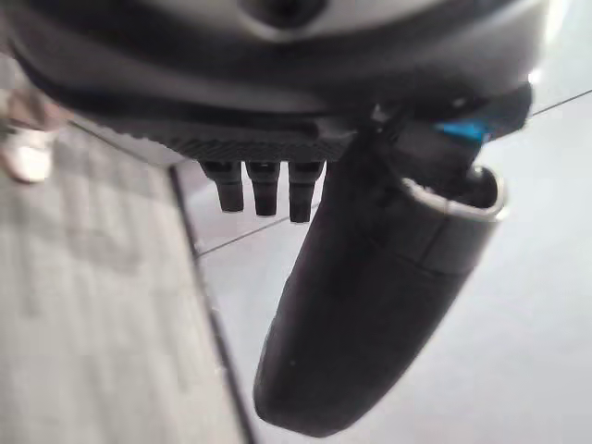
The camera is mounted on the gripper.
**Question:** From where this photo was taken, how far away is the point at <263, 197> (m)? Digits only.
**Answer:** 0.162

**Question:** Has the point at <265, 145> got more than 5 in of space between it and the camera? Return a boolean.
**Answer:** False

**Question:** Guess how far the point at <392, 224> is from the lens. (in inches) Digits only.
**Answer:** 2.1

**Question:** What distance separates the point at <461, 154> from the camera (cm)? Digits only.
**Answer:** 5.0

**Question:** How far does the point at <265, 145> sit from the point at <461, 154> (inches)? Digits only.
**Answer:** 1.6

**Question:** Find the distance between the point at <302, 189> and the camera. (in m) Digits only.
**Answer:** 0.159

